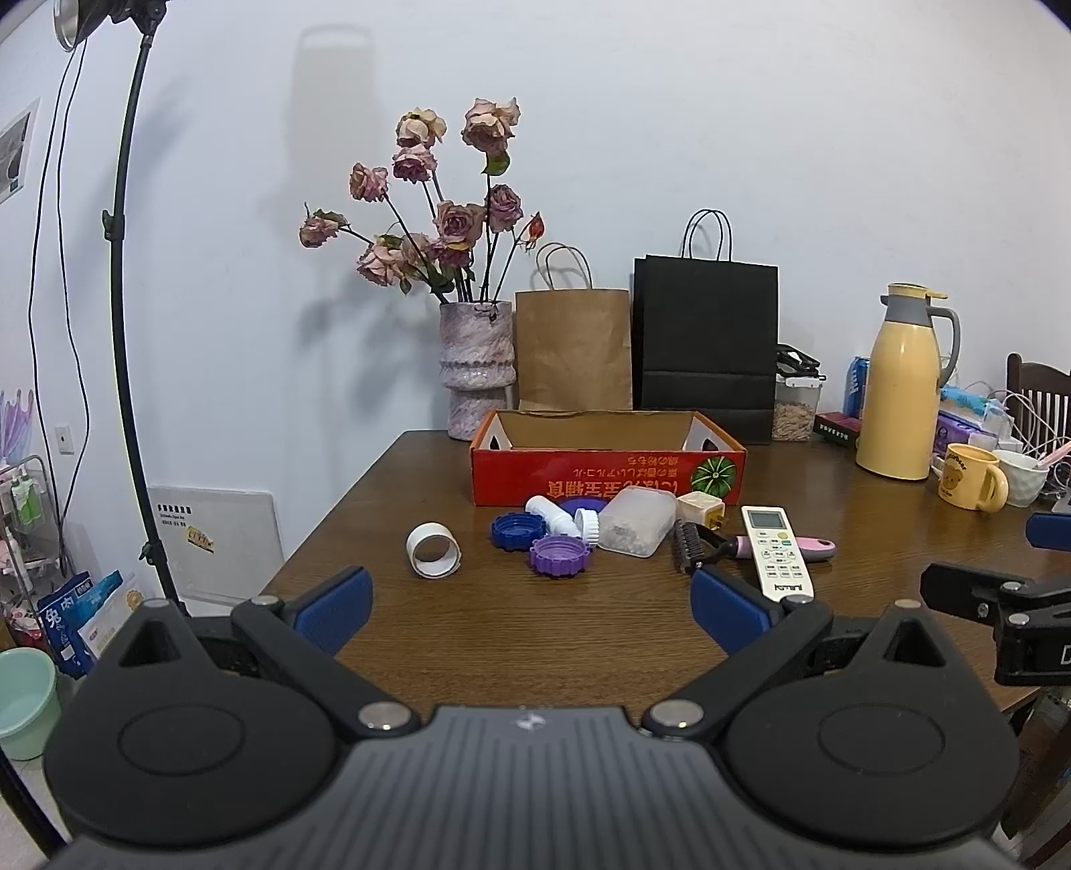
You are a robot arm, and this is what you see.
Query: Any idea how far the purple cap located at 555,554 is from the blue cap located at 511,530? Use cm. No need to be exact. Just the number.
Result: 8
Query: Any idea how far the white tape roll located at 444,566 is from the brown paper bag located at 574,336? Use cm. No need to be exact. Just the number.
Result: 55
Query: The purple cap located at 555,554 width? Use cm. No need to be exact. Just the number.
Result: 5
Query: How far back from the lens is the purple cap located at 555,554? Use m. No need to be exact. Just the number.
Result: 0.44
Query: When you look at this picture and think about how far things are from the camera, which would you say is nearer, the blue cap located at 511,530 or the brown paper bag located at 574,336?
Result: blue cap
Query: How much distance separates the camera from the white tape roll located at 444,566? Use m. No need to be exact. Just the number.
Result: 0.44
